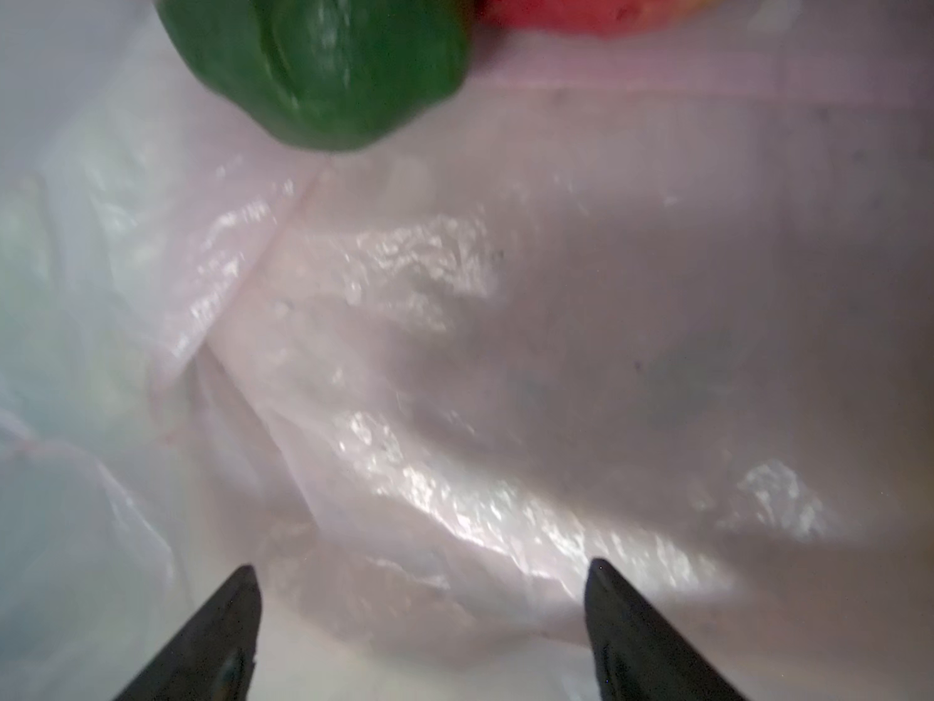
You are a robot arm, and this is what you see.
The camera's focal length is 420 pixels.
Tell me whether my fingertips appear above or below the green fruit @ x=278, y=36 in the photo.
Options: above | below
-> below
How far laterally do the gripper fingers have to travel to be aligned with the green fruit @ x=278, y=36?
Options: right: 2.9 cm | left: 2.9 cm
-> left: 2.9 cm
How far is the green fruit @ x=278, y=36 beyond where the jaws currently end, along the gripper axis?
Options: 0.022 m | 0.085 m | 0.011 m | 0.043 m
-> 0.043 m
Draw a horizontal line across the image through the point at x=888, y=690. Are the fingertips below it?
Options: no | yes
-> no
